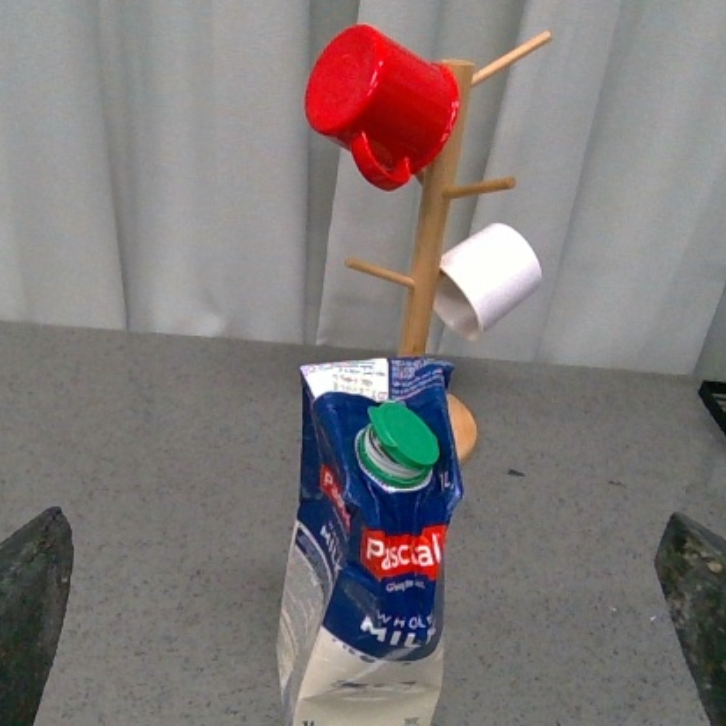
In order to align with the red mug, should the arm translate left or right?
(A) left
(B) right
(B) right

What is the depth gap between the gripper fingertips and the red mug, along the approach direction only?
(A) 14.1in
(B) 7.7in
(A) 14.1in

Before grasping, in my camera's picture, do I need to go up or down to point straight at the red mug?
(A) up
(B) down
(A) up

